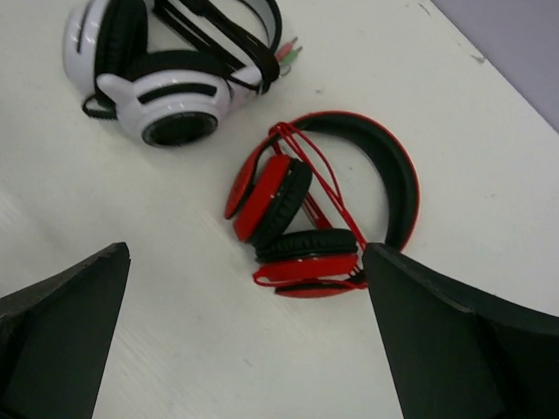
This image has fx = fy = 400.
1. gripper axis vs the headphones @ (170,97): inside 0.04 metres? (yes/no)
No.
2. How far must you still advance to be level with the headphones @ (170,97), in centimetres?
Roughly 17 centimetres.
